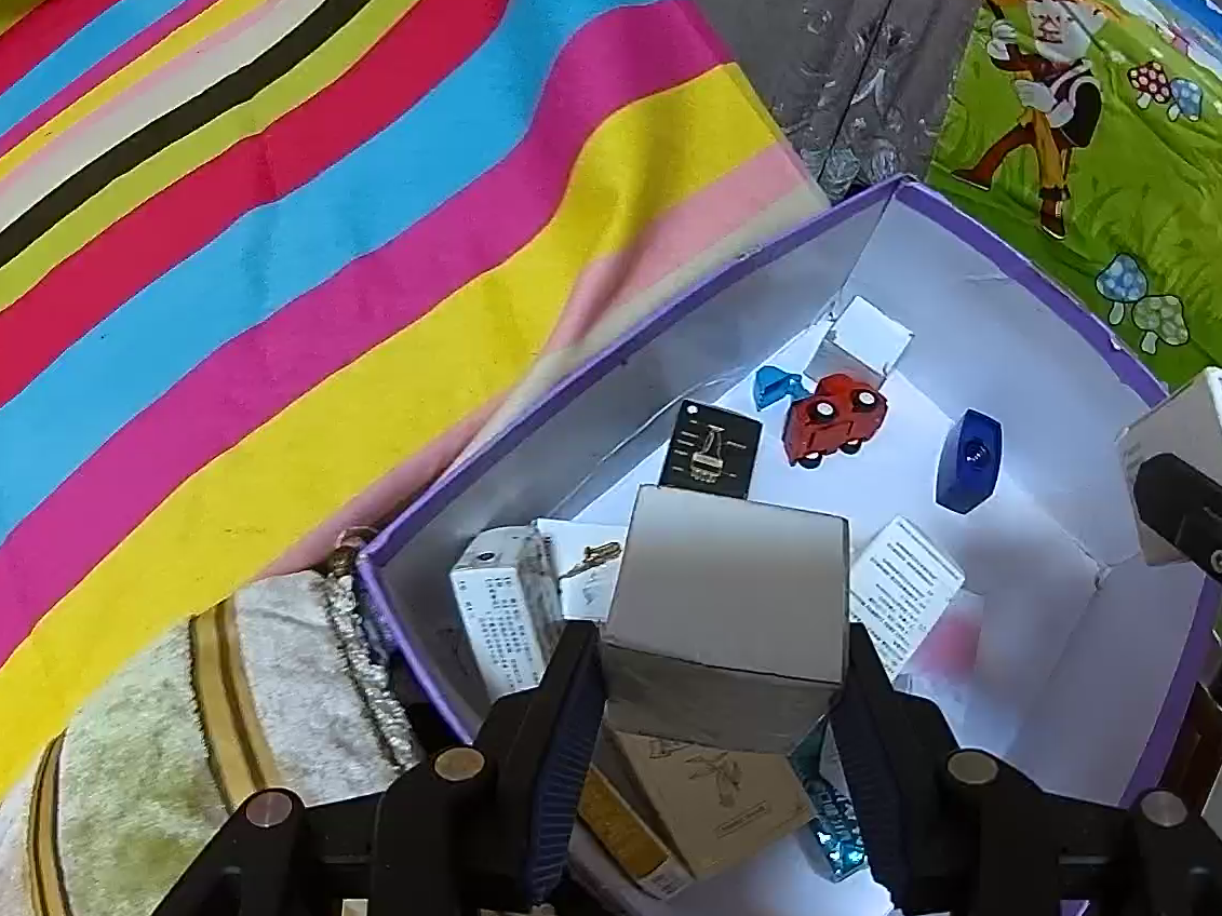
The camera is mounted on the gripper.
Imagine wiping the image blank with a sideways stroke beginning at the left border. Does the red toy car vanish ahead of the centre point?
no

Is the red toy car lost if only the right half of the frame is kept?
no

